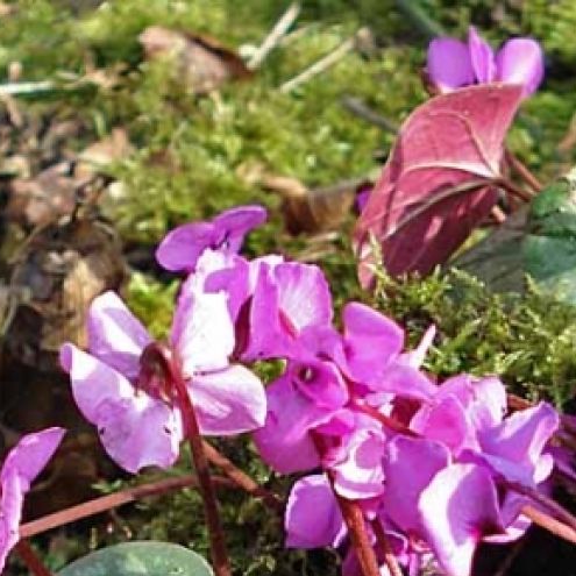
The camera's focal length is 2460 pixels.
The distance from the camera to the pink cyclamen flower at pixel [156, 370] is 32.0 centimeters.
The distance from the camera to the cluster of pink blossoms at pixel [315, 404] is 32.8 centimeters.
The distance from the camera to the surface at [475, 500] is 33.0 centimeters.
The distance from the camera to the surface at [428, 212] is 44.5 centimeters.
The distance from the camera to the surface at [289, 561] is 41.9 centimeters.
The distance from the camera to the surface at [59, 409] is 48.3 centimeters.
